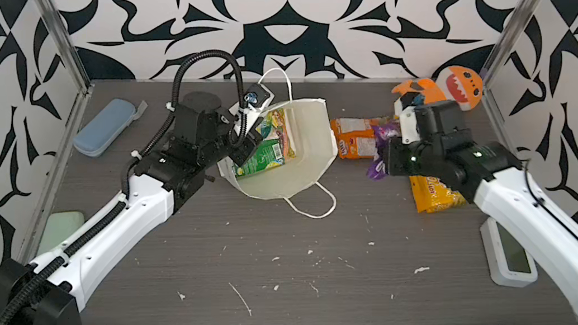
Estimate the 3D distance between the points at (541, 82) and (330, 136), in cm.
59.4
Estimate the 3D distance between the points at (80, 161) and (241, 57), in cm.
51.3
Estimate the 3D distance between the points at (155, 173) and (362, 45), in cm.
79.0
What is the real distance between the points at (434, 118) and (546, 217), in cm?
19.9
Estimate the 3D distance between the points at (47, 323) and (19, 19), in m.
0.799
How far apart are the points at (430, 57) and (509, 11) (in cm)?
22.5
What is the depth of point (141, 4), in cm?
108.2
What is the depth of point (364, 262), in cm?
89.6
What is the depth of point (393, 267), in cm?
88.4
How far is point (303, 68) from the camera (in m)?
1.257
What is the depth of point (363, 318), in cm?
82.9
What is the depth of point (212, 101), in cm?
62.7
